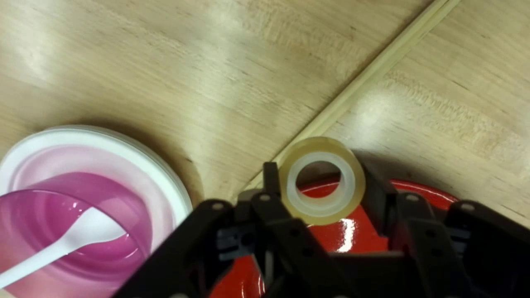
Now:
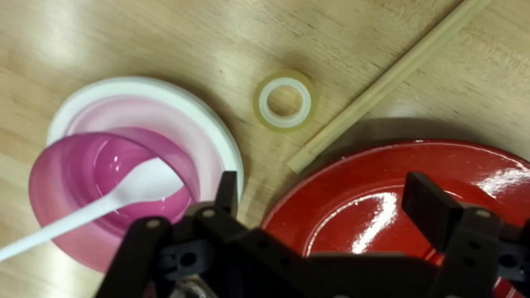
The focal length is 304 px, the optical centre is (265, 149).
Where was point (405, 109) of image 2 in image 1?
hidden
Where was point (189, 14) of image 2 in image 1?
[126, 64]
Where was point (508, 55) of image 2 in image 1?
[429, 97]
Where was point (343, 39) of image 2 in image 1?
[276, 85]
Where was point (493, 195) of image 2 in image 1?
hidden
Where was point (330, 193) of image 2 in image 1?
hidden
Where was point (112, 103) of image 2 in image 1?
[56, 153]
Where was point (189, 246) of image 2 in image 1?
on the gripper
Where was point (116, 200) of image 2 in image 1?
[67, 246]
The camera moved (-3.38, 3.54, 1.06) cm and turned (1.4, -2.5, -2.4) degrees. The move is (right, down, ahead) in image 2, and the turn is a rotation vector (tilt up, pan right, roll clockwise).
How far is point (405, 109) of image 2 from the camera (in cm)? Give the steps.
Match in image 1: hidden, so can't triangulate
Depth ~ 22.2 cm
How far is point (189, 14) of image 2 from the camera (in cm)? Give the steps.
Match in image 1: (126, 64)
Lens distortion: small
Without the rotation = (126, 64) rotated by (-1.4, 2.5, 2.4) degrees = (146, 68)
Shift in y = 68 - 14 = 54 px
Pixels from centre = 68 - 149 = -81 px
Depth = (focal length * move down - pixels from centre * move ahead) / shift = (304 * 3.54 - (-81) * 1.06) / 54 = (1076.16 - (-85.86)) / 54 = 1162.02 / 54 = 21.5 cm
